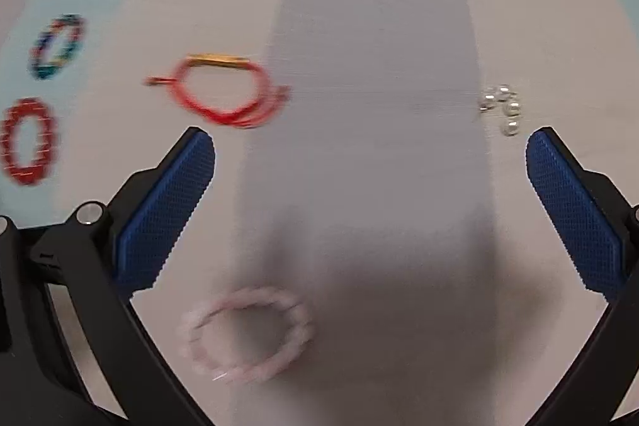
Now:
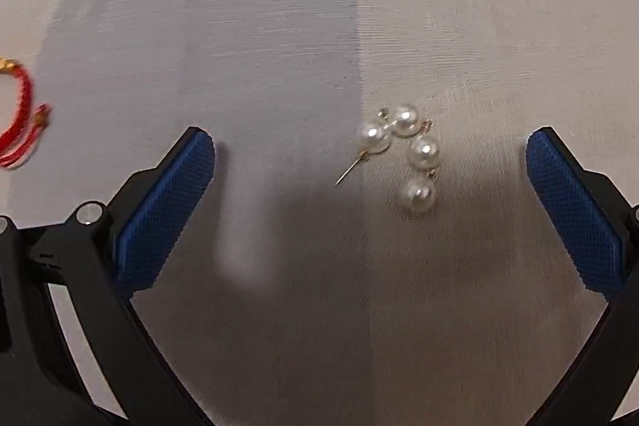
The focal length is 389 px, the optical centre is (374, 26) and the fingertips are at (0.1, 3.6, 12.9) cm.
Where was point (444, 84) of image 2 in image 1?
[521, 77]
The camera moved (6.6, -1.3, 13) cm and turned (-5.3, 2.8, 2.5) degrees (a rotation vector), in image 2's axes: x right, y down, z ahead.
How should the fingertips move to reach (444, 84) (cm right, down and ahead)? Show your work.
In image 1: (521, 77)
Lens distortion: too large to triangulate
Estimated depth ≈ 13.5 cm
Right of the camera = (x - centre x) × depth / focal length = (444 - 374) × 13.5 / 389 = 2.4 cm
Down from the camera = (y - centre y) × depth / focal length = (84 - 26) × 13.5 / 389 = 2.0 cm
Offset = (right, down, depth) - fingertips = (2.4, 2.0, 13.5) - (0.1, 3.6, 12.9) = (2.3, -1.6, 0.6) cm
Is that point where the fingertips would close? maybe
